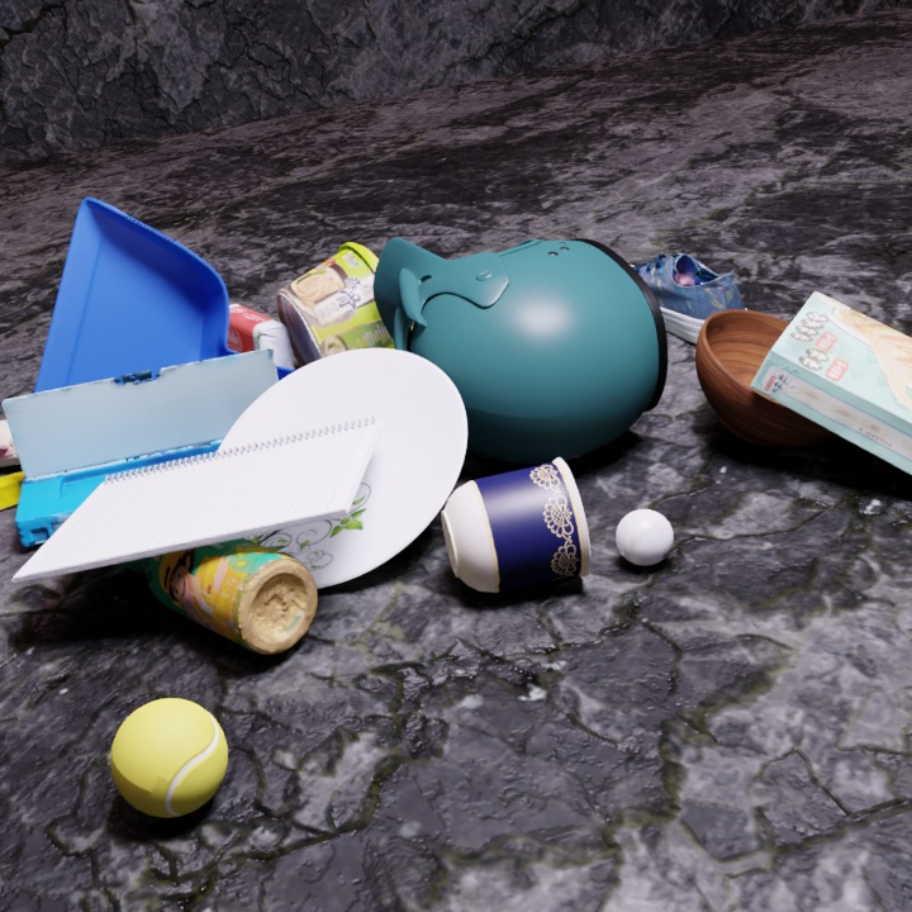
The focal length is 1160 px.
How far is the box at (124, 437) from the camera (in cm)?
100.0
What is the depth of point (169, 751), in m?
0.625
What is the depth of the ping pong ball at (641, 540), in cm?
82.9
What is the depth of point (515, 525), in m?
0.789
